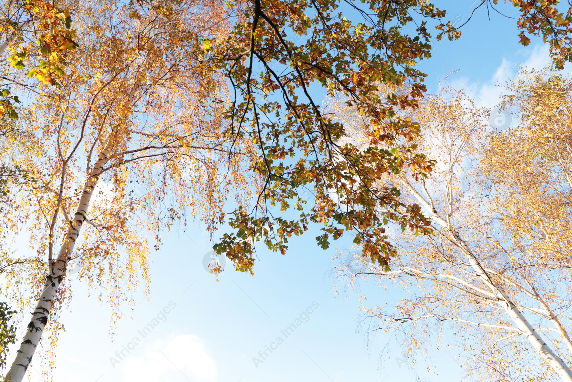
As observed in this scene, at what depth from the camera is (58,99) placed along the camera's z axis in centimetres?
570

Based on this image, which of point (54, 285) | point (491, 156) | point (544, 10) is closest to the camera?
point (544, 10)

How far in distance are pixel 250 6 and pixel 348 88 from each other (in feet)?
10.1

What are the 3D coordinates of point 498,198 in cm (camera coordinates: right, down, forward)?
(569, 21, 848)

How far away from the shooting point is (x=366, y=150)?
10.1ft

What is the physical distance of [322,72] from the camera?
316 centimetres

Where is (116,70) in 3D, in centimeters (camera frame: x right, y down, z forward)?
(-313, -222, 584)

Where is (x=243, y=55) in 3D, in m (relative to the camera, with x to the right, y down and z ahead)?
(-0.44, -1.43, 3.36)

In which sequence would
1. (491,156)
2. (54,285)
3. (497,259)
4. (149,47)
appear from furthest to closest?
(491,156) → (497,259) → (149,47) → (54,285)

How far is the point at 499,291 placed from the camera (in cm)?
667

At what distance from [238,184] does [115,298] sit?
353 centimetres

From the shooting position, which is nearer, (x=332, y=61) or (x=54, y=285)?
(x=332, y=61)

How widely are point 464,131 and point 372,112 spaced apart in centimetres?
746

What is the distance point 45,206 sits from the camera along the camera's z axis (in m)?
5.75

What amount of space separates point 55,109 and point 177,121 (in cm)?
249

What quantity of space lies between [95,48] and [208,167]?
3.26 m

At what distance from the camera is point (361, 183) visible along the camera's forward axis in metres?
3.15

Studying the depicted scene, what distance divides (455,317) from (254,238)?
6.47 metres

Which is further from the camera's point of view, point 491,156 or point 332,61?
point 491,156

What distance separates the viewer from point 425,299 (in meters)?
7.53

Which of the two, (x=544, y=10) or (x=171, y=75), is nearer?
(x=544, y=10)

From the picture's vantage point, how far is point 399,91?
10.6 m

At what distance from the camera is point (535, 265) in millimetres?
6922
